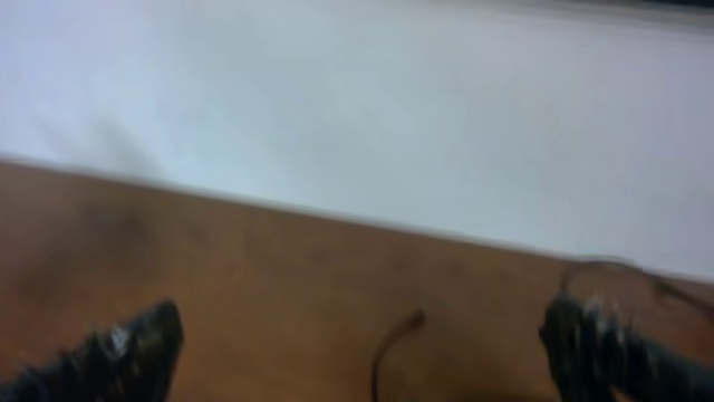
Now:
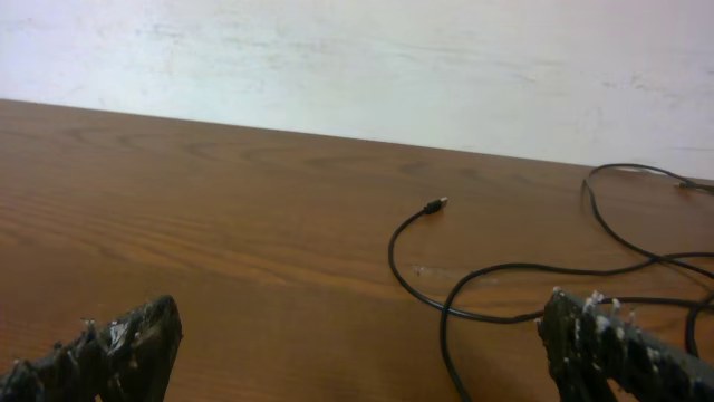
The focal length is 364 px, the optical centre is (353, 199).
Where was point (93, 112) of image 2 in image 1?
[105, 177]
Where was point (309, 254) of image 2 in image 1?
[300, 378]
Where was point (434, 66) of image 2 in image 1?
[429, 165]
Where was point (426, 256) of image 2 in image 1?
[405, 382]
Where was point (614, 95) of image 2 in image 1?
[598, 203]
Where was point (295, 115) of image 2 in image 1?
[295, 195]
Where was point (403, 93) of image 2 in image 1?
[398, 185]
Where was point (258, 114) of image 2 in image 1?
[261, 191]
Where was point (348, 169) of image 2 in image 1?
[342, 262]
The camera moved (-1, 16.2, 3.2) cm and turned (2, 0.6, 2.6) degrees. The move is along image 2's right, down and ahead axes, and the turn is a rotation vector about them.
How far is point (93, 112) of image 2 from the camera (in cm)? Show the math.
Same point in image 1: (105, 177)
Lens distortion: small
Without the rotation = (105, 177) rotated by (-2, -0.6, -2.6) degrees = (99, 201)
Parallax in y = 201 − 112 = 89 px
Pixels from centre = 201 − 199 = 2 px
Depth = (focal length × move down − pixels from centre × move ahead) / parallax = (364 × 16.2 − 2 × 3.2) / 89 = (5896.8 − 6.4) / 89 = 5890.4 / 89 = 66.2 cm
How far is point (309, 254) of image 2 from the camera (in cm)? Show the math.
Same point in image 1: (300, 378)
Lens distortion: small
Without the rotation = (300, 378) rotated by (-2, -0.6, -2.6) degrees = (304, 397)
Parallax in y = 397 − 254 = 143 px
Pixels from centre = 397 − 199 = 198 px
Depth = (focal length × move down − pixels from centre × move ahead) / parallax = (364 × 16.2 − 198 × 3.2) / 143 = (5896.8 − 633.6) / 143 = 5263.2 / 143 = 36.8 cm
